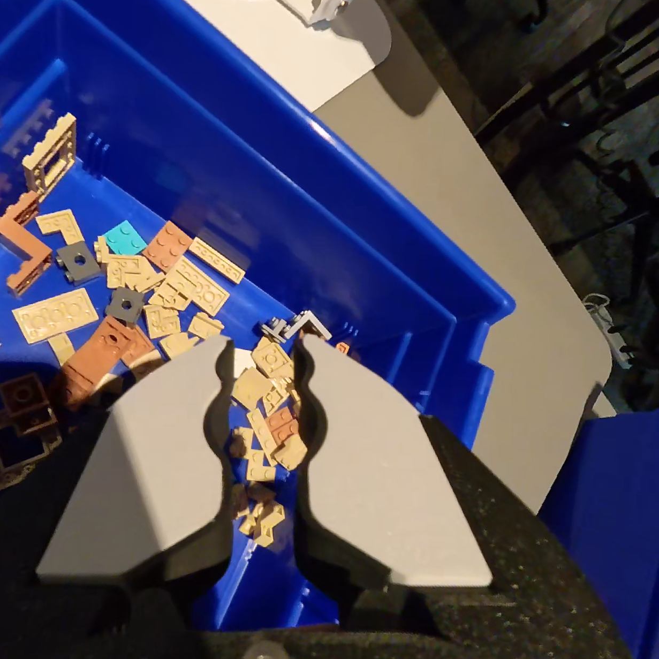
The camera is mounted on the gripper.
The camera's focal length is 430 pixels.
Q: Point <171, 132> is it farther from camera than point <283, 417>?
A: no
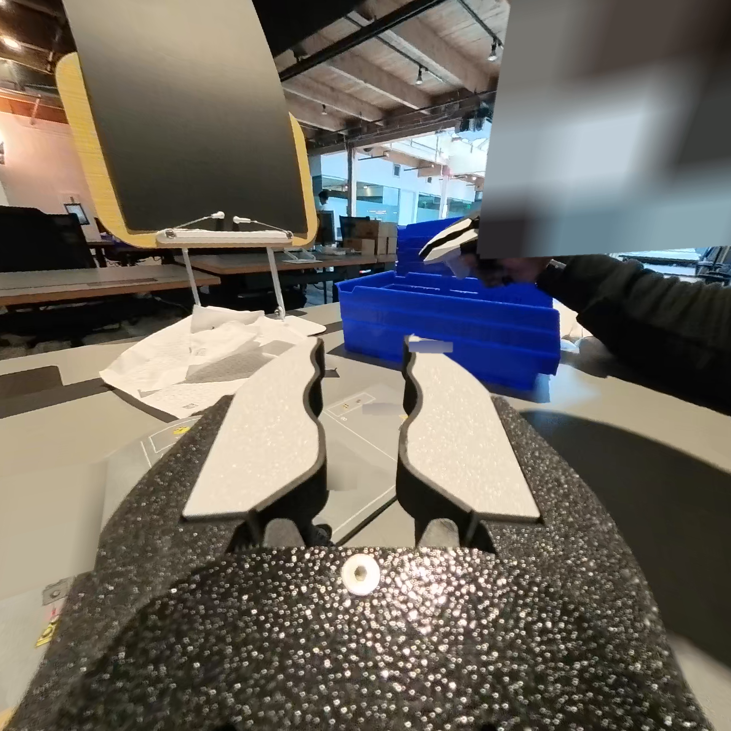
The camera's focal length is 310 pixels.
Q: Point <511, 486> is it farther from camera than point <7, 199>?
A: no
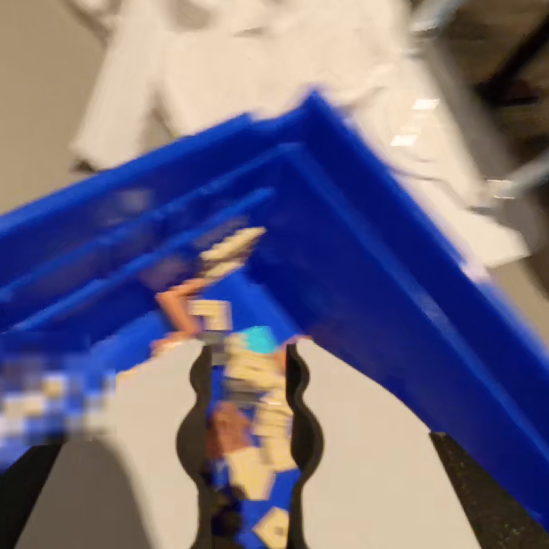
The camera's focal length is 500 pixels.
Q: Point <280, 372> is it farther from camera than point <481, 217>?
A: no
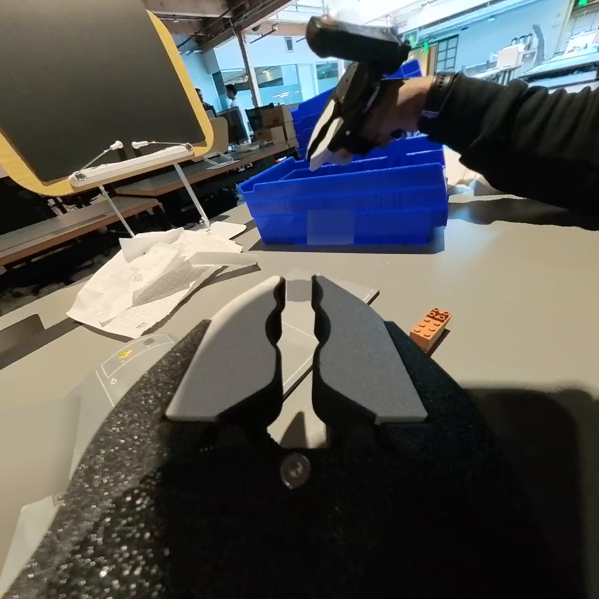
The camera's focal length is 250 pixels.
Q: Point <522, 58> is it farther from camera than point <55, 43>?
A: yes
